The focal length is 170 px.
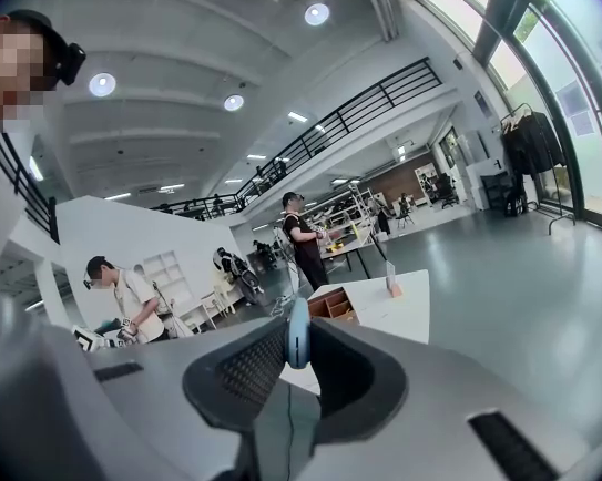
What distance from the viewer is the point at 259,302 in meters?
3.73

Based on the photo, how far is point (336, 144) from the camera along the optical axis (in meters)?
3.76

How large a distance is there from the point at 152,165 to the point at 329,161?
5.88 meters

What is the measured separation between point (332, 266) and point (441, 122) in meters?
4.77

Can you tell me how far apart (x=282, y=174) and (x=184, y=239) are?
3435mm

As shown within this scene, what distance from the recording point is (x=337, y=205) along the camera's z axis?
4665 mm

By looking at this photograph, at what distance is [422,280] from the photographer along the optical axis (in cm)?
66.7

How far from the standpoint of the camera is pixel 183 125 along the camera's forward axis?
388.6cm

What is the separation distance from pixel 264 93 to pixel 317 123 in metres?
1.85

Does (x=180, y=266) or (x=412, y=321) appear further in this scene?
(x=180, y=266)

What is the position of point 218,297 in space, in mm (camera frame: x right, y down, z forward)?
(-1989, 1389, 3728)

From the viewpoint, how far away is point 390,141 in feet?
12.89

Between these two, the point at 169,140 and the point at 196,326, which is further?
the point at 169,140

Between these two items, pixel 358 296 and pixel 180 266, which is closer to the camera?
pixel 358 296

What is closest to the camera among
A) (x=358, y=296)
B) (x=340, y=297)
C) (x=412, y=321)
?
(x=412, y=321)

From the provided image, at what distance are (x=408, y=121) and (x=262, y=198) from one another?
471.5 centimetres

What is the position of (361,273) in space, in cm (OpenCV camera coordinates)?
(108.4, 58.4, 285.7)

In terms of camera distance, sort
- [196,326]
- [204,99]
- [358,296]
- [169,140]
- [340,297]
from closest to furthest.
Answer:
1. [340,297]
2. [358,296]
3. [196,326]
4. [204,99]
5. [169,140]

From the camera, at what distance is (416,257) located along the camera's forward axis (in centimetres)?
246.0

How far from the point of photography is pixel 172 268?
3.15 metres

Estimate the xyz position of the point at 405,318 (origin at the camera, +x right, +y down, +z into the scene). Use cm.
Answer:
(38.0, 28.6, 52.3)

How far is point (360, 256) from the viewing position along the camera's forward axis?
1928 millimetres

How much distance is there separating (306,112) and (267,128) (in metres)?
1.36
